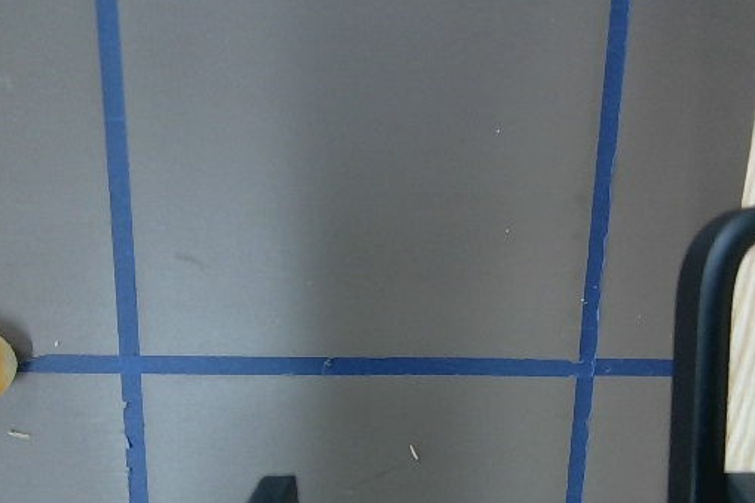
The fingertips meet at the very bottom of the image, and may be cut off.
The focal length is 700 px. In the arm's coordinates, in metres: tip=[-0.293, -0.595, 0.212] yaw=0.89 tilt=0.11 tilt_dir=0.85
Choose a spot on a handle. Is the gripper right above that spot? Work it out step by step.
Handle: at (700, 417)
Where the gripper would land: (442, 315)
Gap right in the picture ~ 0.035 m
Gap up in the picture ~ 0.024 m (measured parallel to the ground, though from here the point appears below the landing spot)
Picture right, in the arm's axes = (cos(yaw), sin(yaw)) = (cos(0.89), sin(0.89)) = (0.629, 0.777)
Picture up, in the arm's axes = (-sin(yaw), cos(yaw)) = (-0.777, 0.629)
Move = gap right * picture right + gap up * picture up = 0.035 * (0.629, 0.777) + 0.024 * (-0.777, 0.629) = (0.003, 0.042) m
New position = tip + move = (-0.293, -0.595) + (0.003, 0.042) = (-0.290, -0.553) m
Length of the move = sqrt(0.003**2 + 0.042**2) = 0.042 m
Lined up (within 0.02 m)? 0.042 >= 0.02, so no
